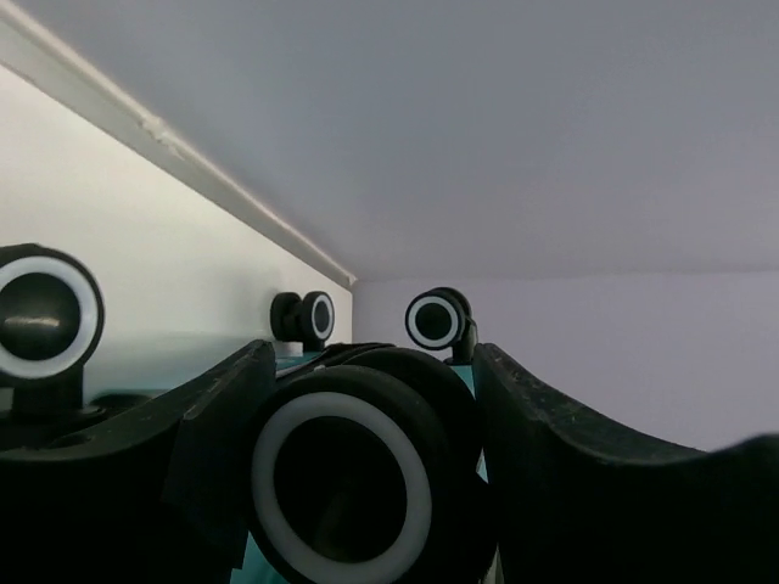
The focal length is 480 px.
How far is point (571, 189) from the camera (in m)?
0.444
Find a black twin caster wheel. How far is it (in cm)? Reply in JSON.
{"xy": [304, 321], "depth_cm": 48.4}
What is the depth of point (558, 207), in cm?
49.3
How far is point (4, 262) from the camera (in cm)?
20.1
